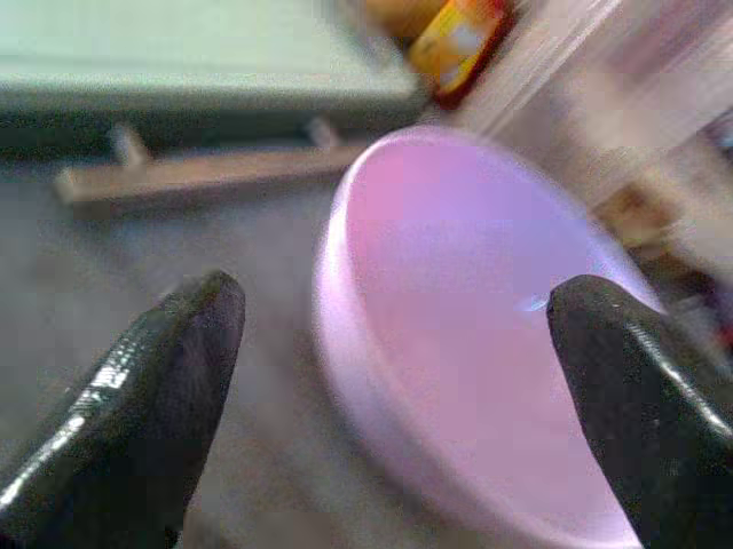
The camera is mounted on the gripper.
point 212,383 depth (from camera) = 80 millimetres
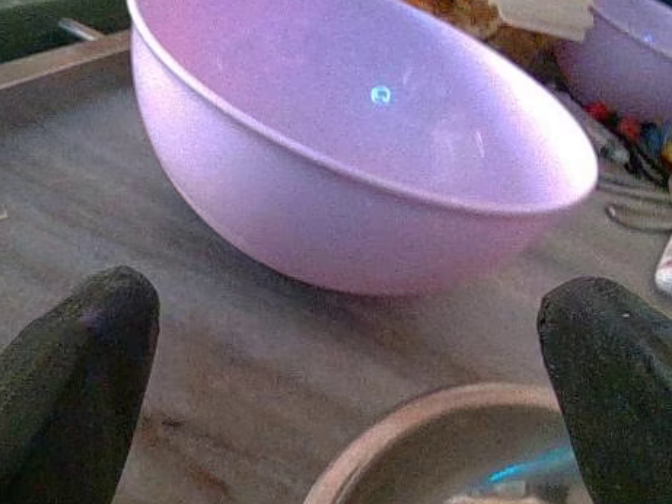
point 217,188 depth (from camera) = 135 millimetres
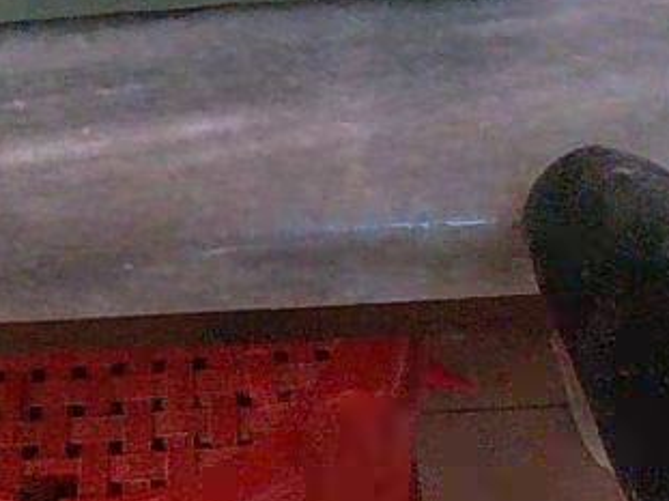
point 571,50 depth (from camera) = 122 millimetres
